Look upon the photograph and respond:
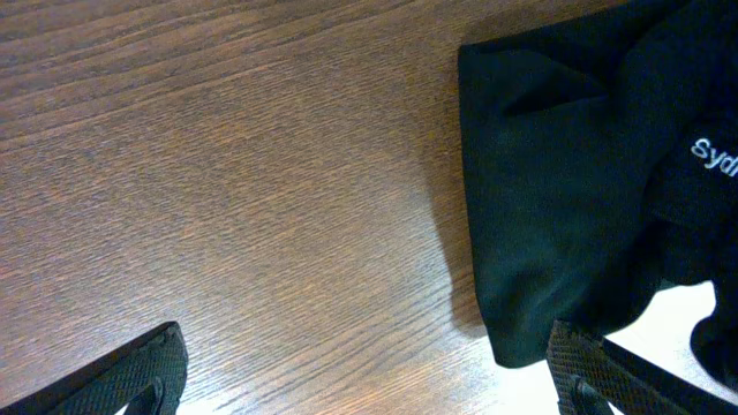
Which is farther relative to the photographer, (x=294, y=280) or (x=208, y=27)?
(x=294, y=280)

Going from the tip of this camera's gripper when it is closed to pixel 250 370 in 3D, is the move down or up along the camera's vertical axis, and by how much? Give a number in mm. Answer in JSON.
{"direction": "down", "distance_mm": 50}

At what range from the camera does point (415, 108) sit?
0.582 feet

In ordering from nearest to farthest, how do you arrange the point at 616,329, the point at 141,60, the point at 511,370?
the point at 141,60 < the point at 616,329 < the point at 511,370

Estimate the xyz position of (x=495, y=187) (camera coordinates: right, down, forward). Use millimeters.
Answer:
(57, -9, 171)

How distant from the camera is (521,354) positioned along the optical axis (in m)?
0.201

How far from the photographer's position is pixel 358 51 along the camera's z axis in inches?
6.49

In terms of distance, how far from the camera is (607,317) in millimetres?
208

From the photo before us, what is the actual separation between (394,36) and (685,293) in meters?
0.262

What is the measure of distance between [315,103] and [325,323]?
11.0 cm

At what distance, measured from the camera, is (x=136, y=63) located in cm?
14.6

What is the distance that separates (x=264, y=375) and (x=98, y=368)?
0.137m

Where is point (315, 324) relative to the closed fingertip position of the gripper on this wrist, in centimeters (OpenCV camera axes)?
(-2.8, 2.6, 9.8)

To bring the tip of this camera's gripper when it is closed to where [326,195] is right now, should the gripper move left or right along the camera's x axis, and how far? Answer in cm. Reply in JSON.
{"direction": "left", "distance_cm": 2.0}

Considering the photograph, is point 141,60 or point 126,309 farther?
point 126,309

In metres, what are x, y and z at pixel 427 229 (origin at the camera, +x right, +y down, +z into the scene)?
(0.029, 0.011, 0.195)

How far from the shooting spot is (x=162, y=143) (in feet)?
0.509

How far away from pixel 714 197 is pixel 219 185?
233 millimetres

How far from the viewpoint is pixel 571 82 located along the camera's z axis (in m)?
0.170

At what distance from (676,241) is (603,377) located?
162mm

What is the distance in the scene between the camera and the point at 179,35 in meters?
0.147

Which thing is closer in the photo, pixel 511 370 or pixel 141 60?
pixel 141 60

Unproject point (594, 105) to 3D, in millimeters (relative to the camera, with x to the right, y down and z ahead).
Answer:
(105, -48, 174)

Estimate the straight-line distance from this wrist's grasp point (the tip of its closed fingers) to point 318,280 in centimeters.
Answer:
9.6

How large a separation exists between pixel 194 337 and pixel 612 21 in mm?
256

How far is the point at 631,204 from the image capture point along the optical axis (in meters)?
0.188

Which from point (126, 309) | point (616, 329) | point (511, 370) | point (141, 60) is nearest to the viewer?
point (141, 60)
